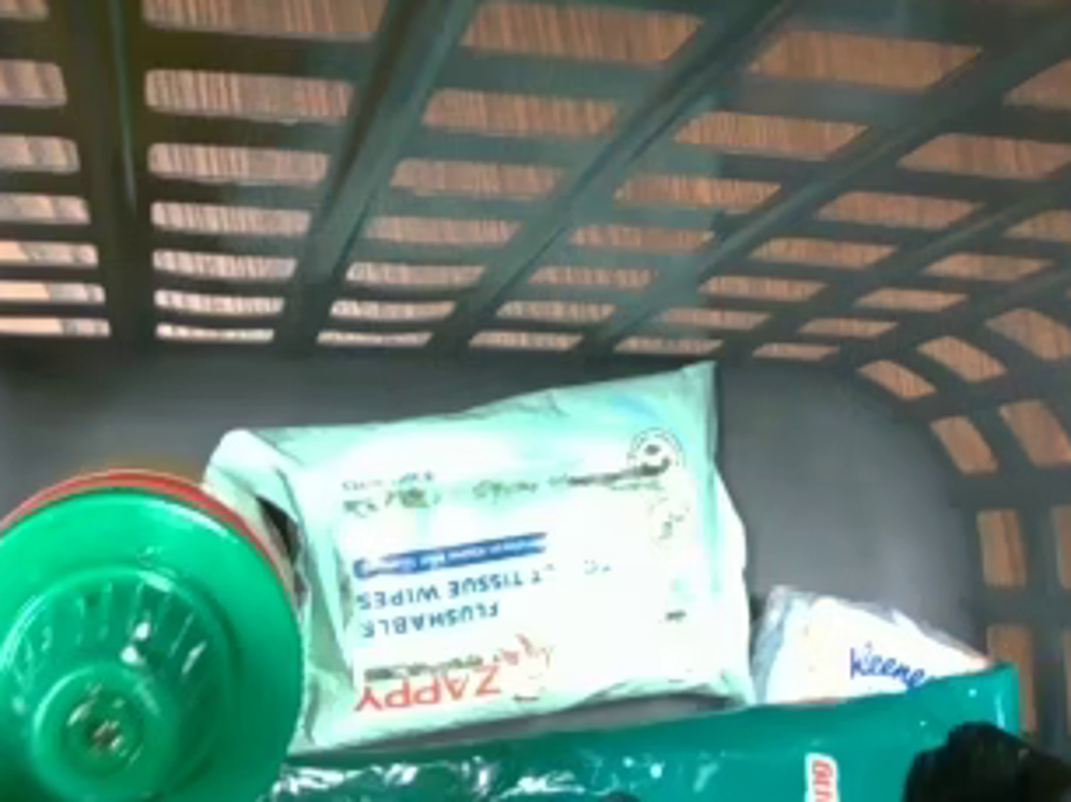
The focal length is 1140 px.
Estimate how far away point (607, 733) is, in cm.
24.5
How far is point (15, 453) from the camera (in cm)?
26.4
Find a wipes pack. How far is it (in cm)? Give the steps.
Position in the image: (512, 576)
Opposite edges: (462, 409), (506, 718)
Size in the image = √((506 - 462)² + (718 - 409)²) = 312 px
True size ≈ 6.9 cm
Depth = focal length × true size / size in the image = 1140 × 6.9 / 312 = 25.2 cm
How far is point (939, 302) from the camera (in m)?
0.231
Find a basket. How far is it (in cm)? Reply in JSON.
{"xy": [323, 103], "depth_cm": 14.7}
